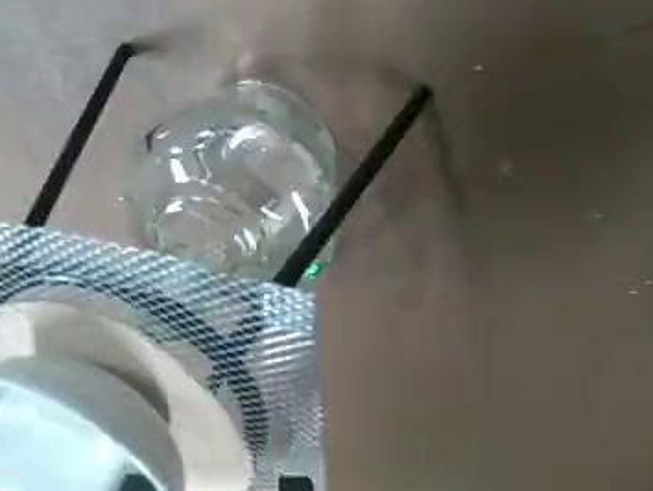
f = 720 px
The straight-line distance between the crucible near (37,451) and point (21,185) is 20.1 centimetres.
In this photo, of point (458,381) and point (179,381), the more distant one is point (458,381).
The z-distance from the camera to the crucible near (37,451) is 14.5 centimetres.
